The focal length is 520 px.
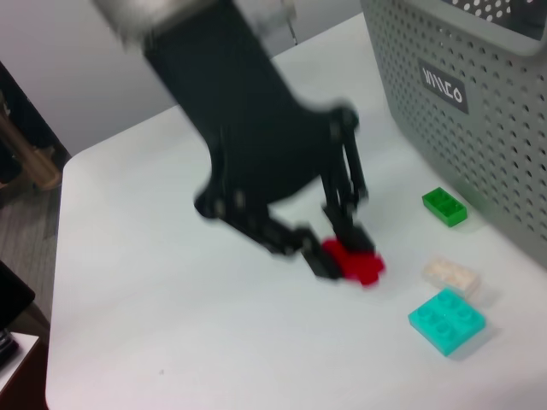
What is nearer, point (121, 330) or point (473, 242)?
point (473, 242)

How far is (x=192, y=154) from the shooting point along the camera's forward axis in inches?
22.88

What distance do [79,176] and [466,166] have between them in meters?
0.473

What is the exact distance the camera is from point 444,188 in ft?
1.305

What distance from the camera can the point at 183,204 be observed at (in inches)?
20.25

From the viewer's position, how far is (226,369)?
0.349 m

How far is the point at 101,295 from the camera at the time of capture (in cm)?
45.4

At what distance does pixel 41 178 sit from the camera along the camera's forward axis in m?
2.301

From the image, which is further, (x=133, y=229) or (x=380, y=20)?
(x=133, y=229)

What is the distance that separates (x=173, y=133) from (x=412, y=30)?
37.8 cm

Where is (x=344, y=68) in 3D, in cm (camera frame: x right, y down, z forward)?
(7.5, -16.0, 59.7)

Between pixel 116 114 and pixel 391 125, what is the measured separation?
1.536 feet

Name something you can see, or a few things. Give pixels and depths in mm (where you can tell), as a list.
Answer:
- green brick [444,207]: 370 mm
- block [354,261]
- cream brick [450,276]: 330 mm

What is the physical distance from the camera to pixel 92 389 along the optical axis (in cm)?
37.8

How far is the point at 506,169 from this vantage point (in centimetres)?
28.9

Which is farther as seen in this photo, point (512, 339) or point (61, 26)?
point (61, 26)

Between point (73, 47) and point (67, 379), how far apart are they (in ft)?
1.620

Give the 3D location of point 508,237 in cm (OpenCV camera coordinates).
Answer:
(14.7, 1.9, 33.5)
